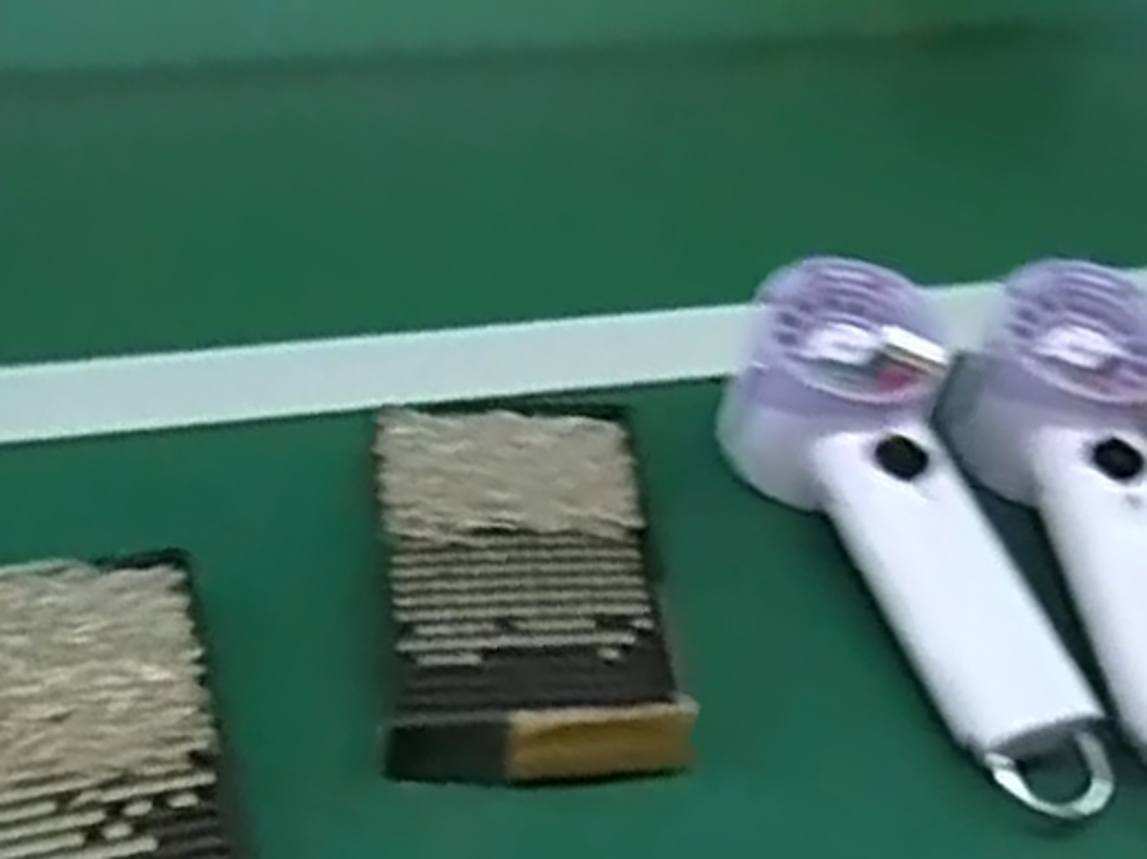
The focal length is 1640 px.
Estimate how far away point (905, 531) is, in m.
0.50
